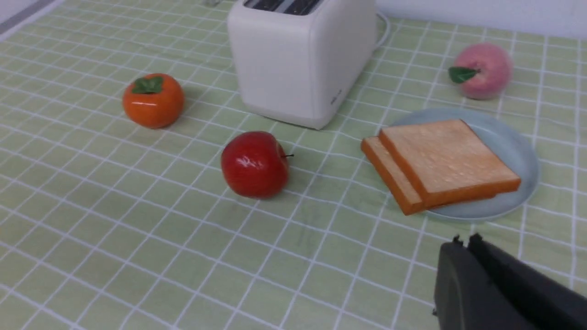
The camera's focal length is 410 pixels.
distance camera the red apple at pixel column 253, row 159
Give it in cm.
Approximately 46.3 cm.
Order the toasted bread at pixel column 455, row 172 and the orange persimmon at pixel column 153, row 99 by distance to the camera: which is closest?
The toasted bread, I think.
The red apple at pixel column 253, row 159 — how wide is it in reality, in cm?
Approximately 7.8 cm.
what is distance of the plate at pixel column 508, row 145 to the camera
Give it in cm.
It's about 52.6 cm away.
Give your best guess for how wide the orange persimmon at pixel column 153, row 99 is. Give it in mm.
I'd put it at 86 mm.
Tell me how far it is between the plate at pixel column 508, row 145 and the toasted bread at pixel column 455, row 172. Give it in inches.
My estimate is 4.8 in.
